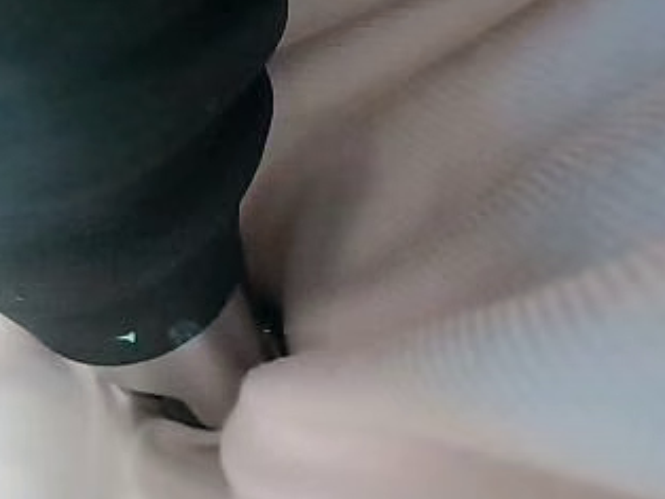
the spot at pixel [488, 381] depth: 6.5 cm
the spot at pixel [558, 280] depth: 6.7 cm
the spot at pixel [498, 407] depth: 6.5 cm
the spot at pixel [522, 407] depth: 6.5 cm
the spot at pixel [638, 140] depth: 7.0 cm
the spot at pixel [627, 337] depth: 6.3 cm
